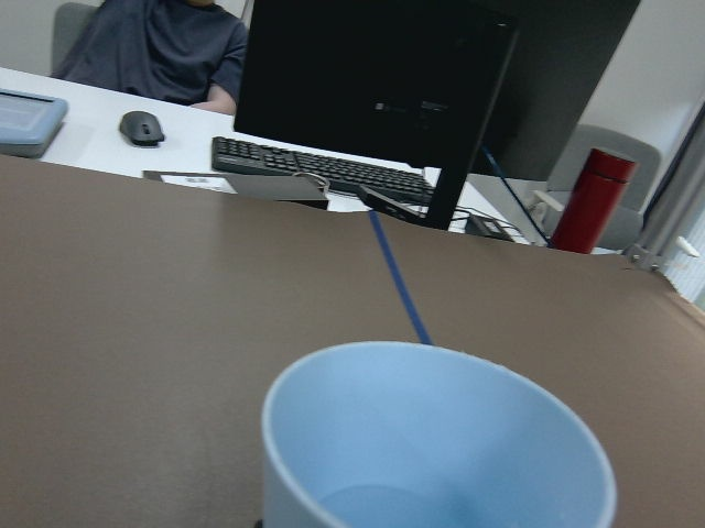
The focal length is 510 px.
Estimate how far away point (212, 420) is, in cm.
27.9
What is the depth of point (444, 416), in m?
0.183
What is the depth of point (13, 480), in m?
0.220
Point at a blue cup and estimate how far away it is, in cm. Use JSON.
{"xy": [388, 435], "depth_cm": 18.5}
